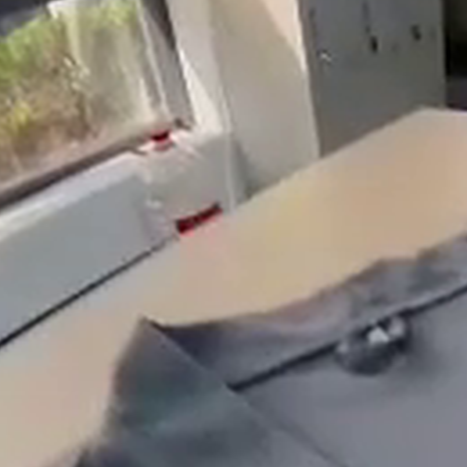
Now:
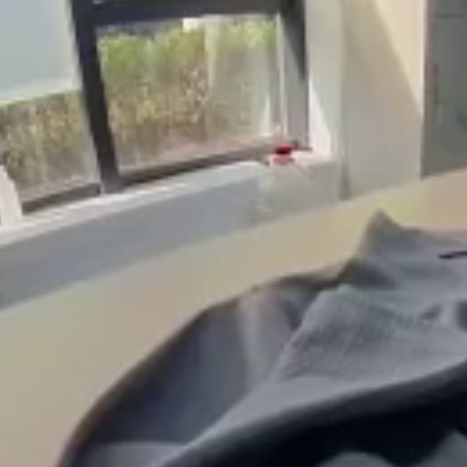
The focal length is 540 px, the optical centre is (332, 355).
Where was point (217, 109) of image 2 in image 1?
[97, 98]
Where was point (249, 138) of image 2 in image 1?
[131, 125]
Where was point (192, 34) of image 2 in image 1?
[50, 21]
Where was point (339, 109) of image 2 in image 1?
[217, 76]
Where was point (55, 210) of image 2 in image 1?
out of view
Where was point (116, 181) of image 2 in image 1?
out of view
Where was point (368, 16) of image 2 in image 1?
out of view
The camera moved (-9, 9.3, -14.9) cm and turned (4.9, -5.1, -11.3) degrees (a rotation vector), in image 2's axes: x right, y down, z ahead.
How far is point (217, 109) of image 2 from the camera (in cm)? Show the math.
Match in image 1: (97, 98)
Lens distortion: too large to triangulate
Estimated depth ≈ 217.1 cm
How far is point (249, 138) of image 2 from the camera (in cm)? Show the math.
Match in image 1: (131, 125)
Lens distortion: too large to triangulate
Estimated depth ≈ 232.1 cm
